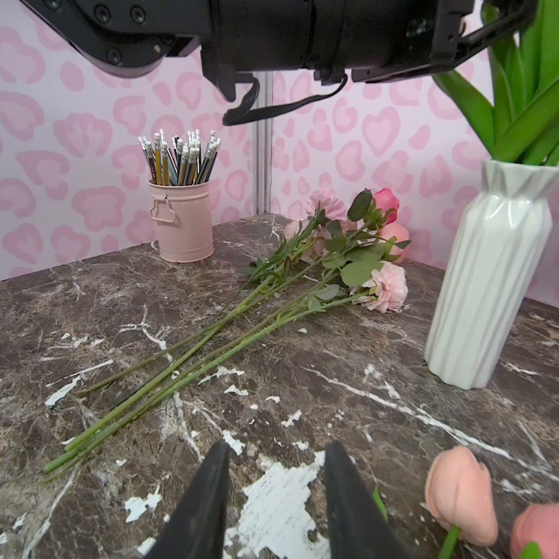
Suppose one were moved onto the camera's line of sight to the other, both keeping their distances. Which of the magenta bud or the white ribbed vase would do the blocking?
the white ribbed vase
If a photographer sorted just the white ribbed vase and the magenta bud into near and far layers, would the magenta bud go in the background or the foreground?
the background
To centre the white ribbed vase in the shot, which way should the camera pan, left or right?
right
